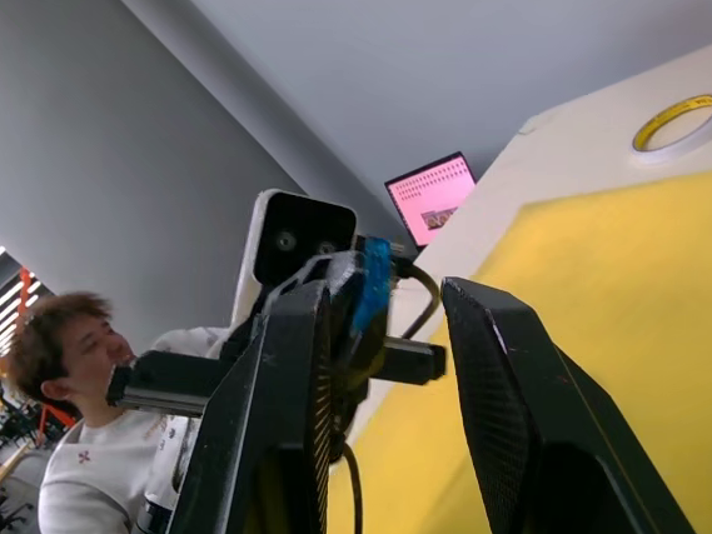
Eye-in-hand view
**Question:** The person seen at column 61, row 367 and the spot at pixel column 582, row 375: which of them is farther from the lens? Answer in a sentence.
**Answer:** The person seen at column 61, row 367 is the more distant one.

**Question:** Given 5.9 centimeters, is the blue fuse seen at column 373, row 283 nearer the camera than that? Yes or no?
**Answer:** No.

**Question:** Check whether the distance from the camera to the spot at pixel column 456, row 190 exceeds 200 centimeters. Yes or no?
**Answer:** No.

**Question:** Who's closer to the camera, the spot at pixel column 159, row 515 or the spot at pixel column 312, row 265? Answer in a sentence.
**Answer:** The spot at pixel column 312, row 265 is in front.

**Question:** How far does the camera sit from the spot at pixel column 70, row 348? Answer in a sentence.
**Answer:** It's 85.9 centimeters away.

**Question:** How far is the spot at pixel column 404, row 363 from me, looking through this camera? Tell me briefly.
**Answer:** Roughly 18.8 centimeters from the viewpoint.

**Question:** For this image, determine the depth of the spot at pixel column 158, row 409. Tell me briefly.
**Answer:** Looks like 14.7 centimeters.

